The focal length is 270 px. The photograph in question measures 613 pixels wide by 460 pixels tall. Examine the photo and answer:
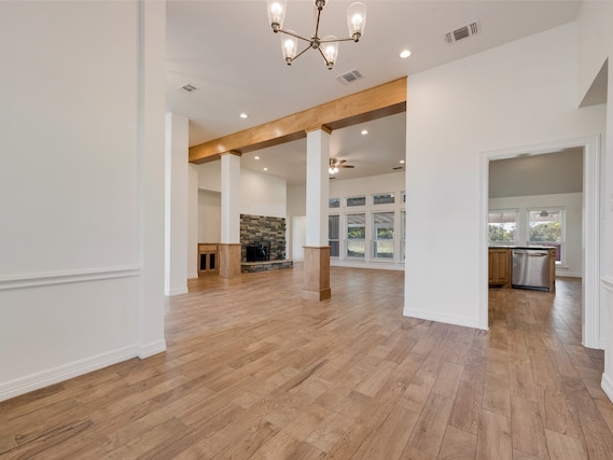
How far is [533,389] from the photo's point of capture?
1916 mm

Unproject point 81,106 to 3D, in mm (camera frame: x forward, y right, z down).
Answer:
(2053, -1707, -938)

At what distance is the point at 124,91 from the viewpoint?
89.9 inches

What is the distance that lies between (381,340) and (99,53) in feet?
11.7

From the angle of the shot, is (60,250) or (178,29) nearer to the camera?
(60,250)

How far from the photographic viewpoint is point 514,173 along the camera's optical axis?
7.23m

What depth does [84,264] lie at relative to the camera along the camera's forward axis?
2083 millimetres

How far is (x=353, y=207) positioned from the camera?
9.99 metres

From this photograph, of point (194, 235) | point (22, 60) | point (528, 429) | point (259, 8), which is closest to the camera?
point (528, 429)

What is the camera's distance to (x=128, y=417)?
159cm

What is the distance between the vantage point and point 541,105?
9.33 ft

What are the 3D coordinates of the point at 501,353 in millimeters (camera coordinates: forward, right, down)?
(2501, 1823, 1160)

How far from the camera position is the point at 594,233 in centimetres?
258

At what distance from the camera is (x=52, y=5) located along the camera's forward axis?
6.29 ft

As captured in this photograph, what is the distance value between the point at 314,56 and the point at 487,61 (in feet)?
6.69

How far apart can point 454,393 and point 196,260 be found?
627 centimetres

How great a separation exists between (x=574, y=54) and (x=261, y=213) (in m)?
8.08

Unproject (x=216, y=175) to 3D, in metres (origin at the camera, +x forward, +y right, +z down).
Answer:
(8.27, -2.77, -1.68)

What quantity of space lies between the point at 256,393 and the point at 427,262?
265 centimetres

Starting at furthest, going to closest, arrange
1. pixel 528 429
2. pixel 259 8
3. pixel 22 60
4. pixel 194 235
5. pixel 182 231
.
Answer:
1. pixel 194 235
2. pixel 182 231
3. pixel 259 8
4. pixel 22 60
5. pixel 528 429

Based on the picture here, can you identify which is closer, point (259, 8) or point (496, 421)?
point (496, 421)

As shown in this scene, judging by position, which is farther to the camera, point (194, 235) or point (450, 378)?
point (194, 235)

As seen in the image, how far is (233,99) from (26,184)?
323cm
